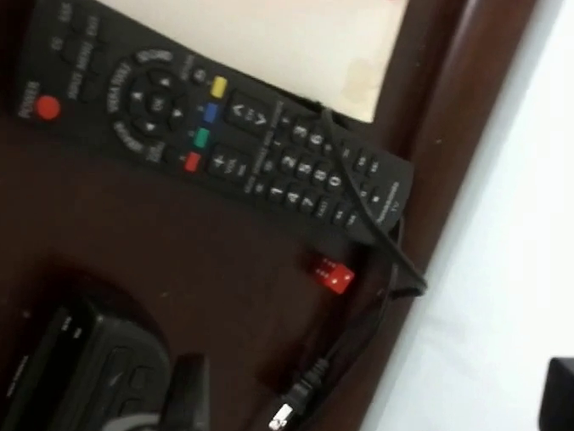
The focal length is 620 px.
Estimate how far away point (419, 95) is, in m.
0.35
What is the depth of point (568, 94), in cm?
36.9
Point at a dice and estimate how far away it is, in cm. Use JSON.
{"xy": [332, 272], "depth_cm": 36.7}
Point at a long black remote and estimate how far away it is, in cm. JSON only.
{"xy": [128, 93], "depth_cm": 23.8}
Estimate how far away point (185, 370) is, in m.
0.14
